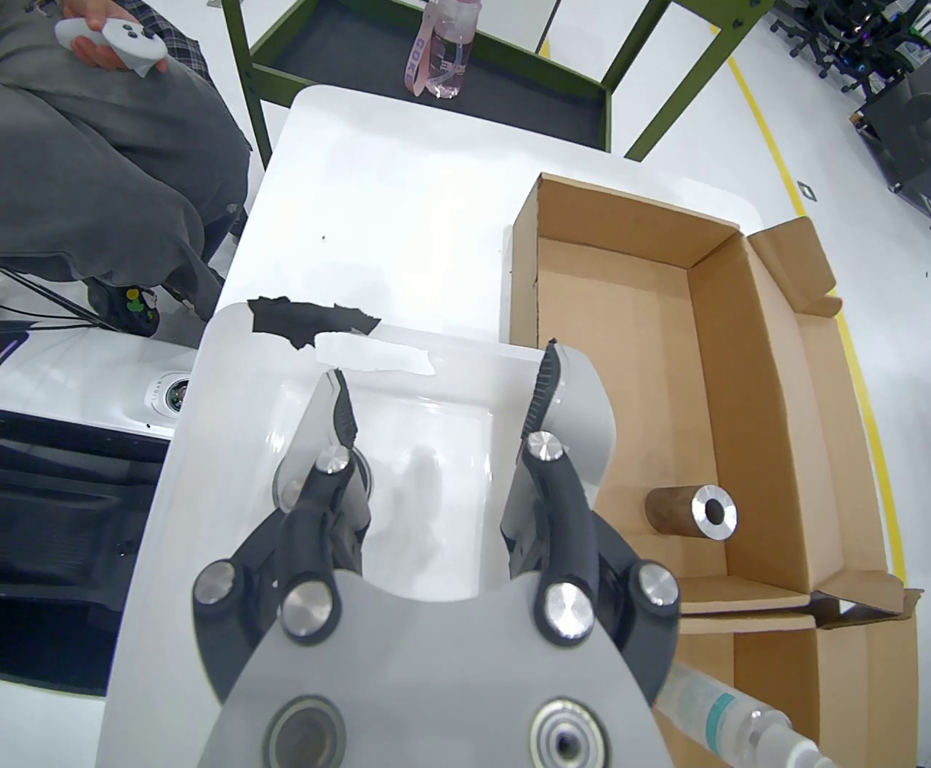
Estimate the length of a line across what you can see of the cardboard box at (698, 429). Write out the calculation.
Real span ≈ 32.5 cm
Opposite edges: (649, 201), (738, 610)
Apparent span = √((738 - 649)² + (610 - 201)²) = 419 px
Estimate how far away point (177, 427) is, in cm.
15.8
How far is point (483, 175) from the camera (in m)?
0.37
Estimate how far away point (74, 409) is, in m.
0.42
